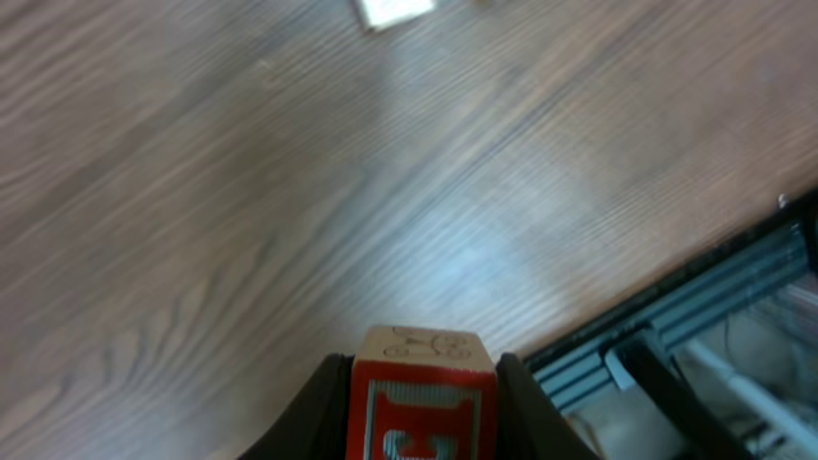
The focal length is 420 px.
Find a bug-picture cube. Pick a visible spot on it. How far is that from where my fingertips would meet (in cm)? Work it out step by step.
Where the fingertips would meet: at (406, 377), depth ~ 9.5 cm
Bug-picture cube: at (424, 378), depth ~ 8.1 cm
Ahead = object depth - fingertip depth = 8.1 - 9.5 = -1.4 cm
Right of the fingertips ~ 0.4 cm
Down from the fingertips ~ -0.5 cm
Total distance = sqrt(ahead**2 + right**2 + down**2) = sqrt((-1.4)**2 + 0.4**2 + (-0.5)**2) = 1.5 cm
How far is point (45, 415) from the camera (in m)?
0.284
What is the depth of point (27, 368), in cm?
26.7
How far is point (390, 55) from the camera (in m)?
0.227
